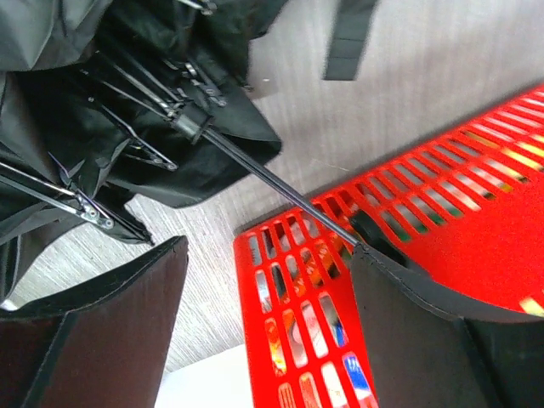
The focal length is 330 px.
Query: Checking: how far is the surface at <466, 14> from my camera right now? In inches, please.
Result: About 10.8 in from the camera.
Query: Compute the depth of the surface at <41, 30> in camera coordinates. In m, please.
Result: Maybe 0.104 m.
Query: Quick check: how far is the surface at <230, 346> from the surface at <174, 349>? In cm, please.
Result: Straight line: 8.3 cm.
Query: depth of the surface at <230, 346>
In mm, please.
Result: 496 mm from the camera.
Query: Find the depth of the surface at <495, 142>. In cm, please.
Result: About 30.1 cm.
